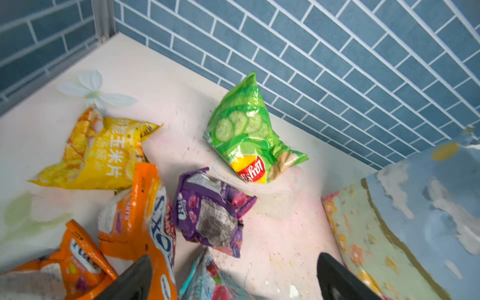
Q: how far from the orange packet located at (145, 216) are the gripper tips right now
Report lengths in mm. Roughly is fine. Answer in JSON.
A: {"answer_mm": 88}
